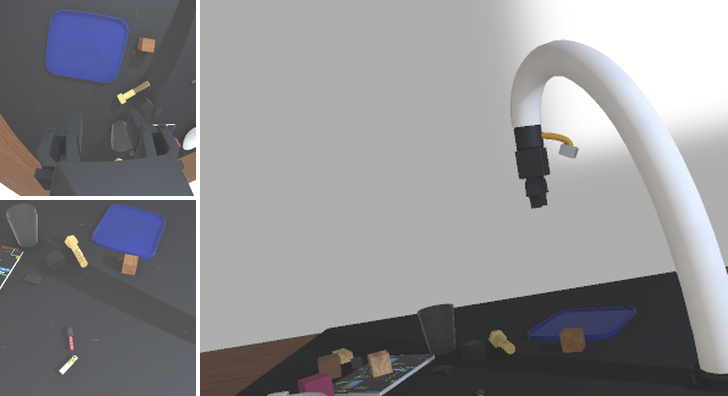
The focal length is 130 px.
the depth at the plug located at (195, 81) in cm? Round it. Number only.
37
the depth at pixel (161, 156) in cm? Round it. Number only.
4
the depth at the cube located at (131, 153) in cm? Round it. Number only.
54
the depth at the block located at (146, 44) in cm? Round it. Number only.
30
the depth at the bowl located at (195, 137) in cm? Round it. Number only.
53
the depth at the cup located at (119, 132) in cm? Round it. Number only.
39
